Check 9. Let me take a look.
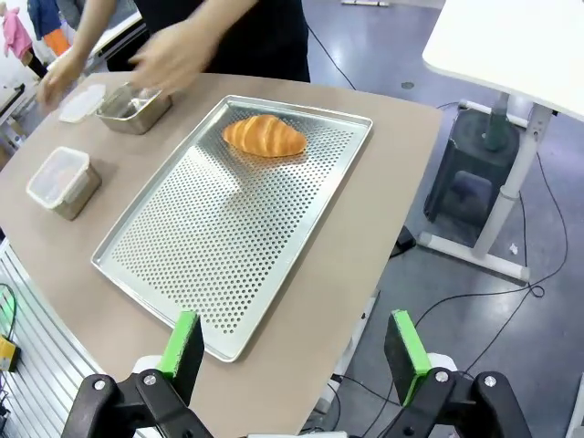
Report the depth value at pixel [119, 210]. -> Pixel [119, 210] sits about 52 cm away.
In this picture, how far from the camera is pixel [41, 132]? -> It's about 83 cm away.
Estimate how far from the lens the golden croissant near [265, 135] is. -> 48 cm.
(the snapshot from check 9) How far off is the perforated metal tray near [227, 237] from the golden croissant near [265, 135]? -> It comes to 16 cm.
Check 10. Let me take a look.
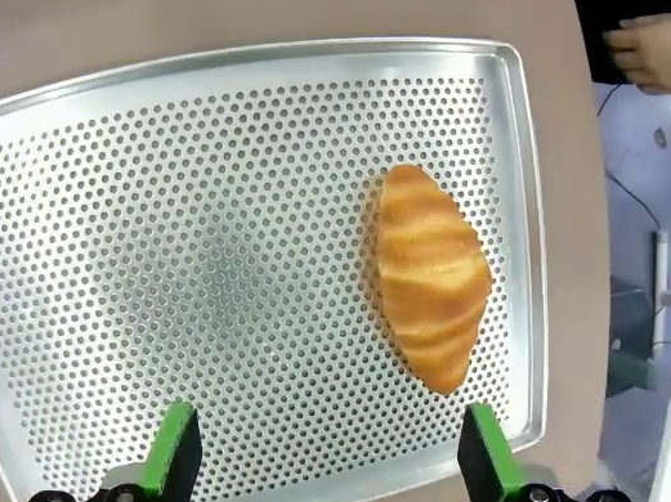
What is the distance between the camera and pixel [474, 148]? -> That's 30 cm.
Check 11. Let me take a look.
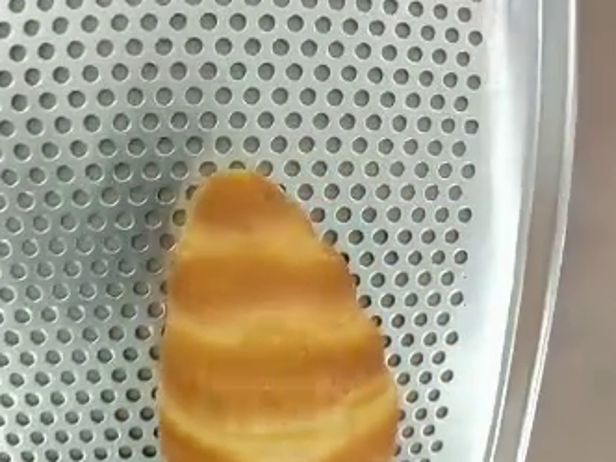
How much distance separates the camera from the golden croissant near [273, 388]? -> Depth: 16 cm.
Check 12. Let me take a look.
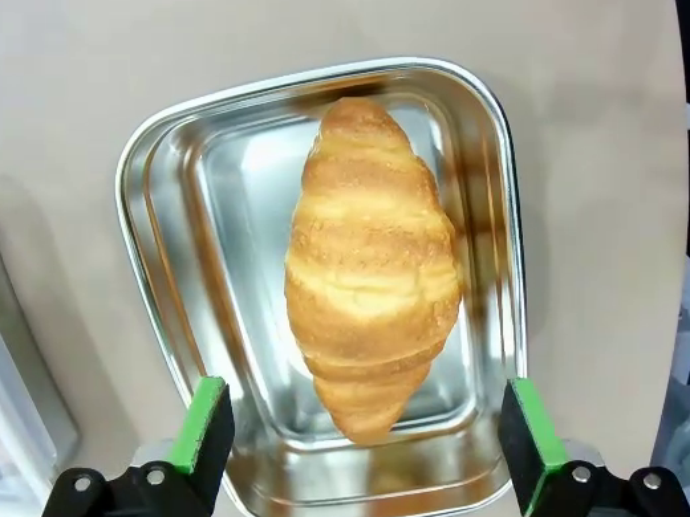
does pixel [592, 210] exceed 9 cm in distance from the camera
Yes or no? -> yes
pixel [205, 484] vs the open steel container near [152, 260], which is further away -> The open steel container near [152, 260], I'd say.
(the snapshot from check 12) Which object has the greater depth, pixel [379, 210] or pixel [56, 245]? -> Pixel [56, 245], I'd say.
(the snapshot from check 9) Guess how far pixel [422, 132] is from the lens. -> The depth is 47 cm.
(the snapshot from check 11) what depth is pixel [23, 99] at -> Roughly 17 cm.
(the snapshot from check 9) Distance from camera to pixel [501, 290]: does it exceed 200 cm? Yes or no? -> no
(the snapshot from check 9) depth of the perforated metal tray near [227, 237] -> Close to 44 cm.
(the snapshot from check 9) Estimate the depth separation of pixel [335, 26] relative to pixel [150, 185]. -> 204 cm, approximately.
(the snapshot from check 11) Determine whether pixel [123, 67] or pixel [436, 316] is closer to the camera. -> It's pixel [123, 67].
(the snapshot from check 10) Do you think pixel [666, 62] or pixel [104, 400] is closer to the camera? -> Pixel [104, 400] is the nearer one.
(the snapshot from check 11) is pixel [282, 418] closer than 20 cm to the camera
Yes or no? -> yes
